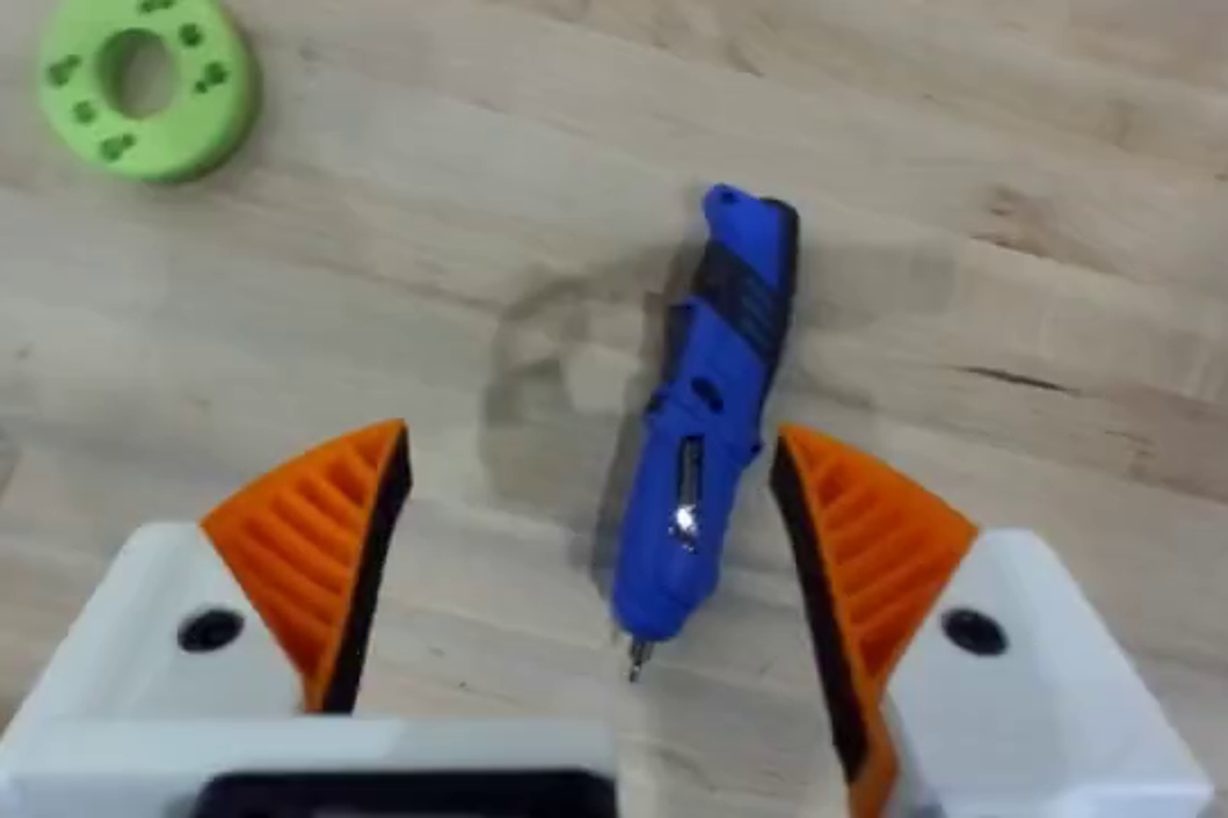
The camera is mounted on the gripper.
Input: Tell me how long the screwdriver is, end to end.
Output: I'd put the screwdriver at 0.227m.
